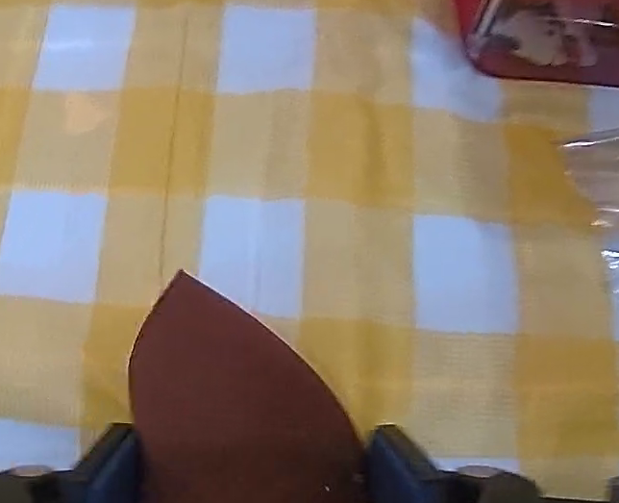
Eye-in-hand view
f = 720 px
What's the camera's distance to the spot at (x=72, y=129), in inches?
7.4
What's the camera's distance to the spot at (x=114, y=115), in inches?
7.5
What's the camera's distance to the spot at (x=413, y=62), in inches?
8.0
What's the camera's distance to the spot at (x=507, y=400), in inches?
6.8
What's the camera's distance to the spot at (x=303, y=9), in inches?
8.2
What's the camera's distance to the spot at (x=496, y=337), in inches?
7.0
